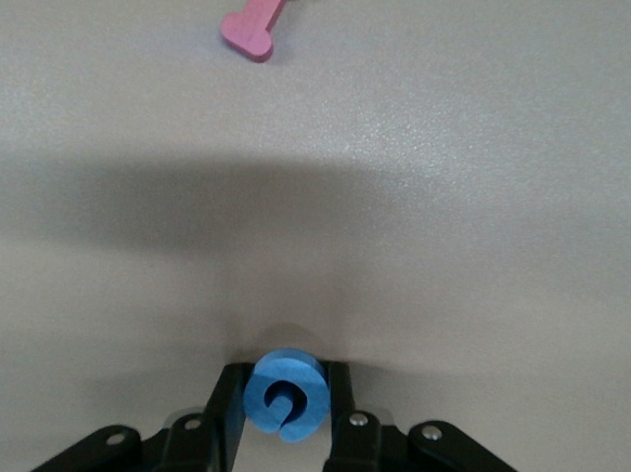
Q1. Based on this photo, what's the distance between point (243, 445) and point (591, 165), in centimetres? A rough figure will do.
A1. Around 16cm

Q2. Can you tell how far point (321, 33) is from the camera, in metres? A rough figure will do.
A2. Around 0.14m

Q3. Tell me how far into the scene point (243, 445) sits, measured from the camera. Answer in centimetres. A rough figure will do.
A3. Around 16cm

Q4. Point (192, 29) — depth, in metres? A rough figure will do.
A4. Around 0.14m

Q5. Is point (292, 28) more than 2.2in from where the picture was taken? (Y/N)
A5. Y

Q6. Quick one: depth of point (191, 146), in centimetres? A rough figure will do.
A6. Around 14cm

